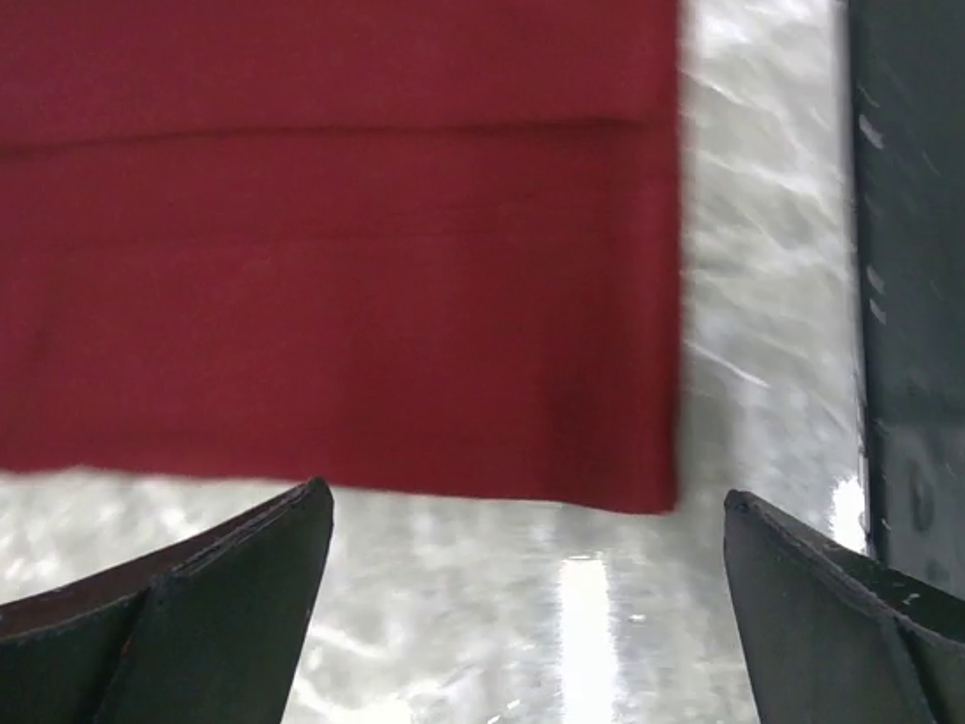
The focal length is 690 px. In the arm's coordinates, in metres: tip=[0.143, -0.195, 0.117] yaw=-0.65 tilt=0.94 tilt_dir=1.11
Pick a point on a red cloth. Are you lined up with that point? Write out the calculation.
Red cloth: pixel (353, 240)
Going straight down, the gripper lands at: (614, 481)
Gap right in the image: about -0.108 m
Gap up in the image: about 0.096 m
Image right, in the arm's axes = (cos(yaw), sin(yaw)) = (cos(-0.65), sin(-0.65)) = (0.796, -0.605)
Image up, in the arm's axes = (-sin(yaw), cos(yaw)) = (0.605, 0.796)
Move = gap right * image right + gap up * image up = -0.108 * (0.796, -0.605) + 0.096 * (0.605, 0.796) = (-0.028, 0.142) m
Goal = tip + move = (0.143, -0.195) + (-0.028, 0.142) = (0.115, -0.053) m
Length of the move = sqrt((-0.028)^2 + 0.142^2) = 0.145 m
Lined up (within 0.02 m)? 0.145 >= 0.02, so no
